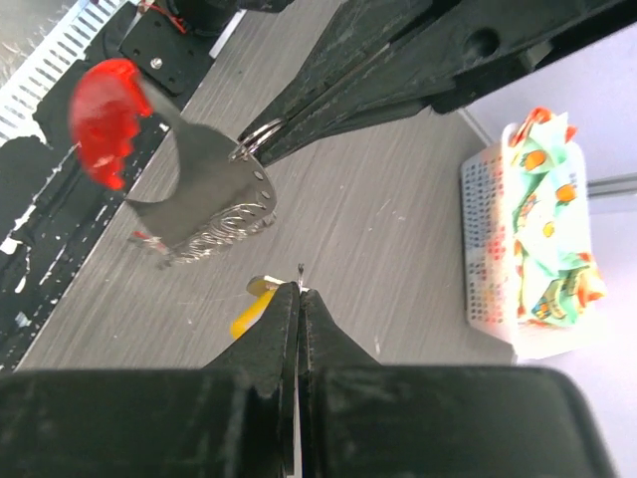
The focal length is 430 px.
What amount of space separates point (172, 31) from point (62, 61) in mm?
114

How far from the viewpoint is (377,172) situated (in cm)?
61.6

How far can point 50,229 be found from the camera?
0.367 metres

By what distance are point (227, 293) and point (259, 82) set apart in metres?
0.249

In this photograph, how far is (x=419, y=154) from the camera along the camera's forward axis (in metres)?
0.676

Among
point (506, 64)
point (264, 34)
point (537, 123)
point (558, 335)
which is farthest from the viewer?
point (558, 335)

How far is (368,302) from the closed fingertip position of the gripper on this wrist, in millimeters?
451

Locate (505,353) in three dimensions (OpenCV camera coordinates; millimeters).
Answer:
(336, 206, 780)

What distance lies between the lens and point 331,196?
0.563 meters

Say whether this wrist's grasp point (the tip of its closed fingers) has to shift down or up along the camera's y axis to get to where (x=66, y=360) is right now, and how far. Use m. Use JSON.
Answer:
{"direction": "down", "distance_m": 0.087}

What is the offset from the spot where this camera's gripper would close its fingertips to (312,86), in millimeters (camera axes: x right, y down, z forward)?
(5, -67, -15)

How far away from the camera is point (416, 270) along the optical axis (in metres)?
0.650

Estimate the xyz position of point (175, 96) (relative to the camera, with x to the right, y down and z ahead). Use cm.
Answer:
(-14.9, -14.8, 44.4)

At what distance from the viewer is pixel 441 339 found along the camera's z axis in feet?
2.217

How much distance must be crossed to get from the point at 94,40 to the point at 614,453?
0.861m

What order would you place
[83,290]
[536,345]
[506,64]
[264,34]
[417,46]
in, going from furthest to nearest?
[536,345] → [264,34] → [83,290] → [506,64] → [417,46]

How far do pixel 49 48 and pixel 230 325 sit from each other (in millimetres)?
313

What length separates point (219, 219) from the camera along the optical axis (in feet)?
0.517

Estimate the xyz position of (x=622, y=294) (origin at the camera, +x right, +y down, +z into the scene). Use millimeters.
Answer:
(530, 97, 758)

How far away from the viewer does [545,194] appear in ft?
2.313

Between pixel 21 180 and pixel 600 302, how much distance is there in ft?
2.886

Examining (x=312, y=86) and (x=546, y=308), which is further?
(x=546, y=308)

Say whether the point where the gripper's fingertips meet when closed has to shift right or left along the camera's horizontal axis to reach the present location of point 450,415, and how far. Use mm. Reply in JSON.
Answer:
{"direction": "right", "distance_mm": 17}

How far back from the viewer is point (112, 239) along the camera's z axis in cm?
39.9

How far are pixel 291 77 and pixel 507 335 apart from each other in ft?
1.551

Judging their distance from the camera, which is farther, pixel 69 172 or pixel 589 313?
pixel 589 313
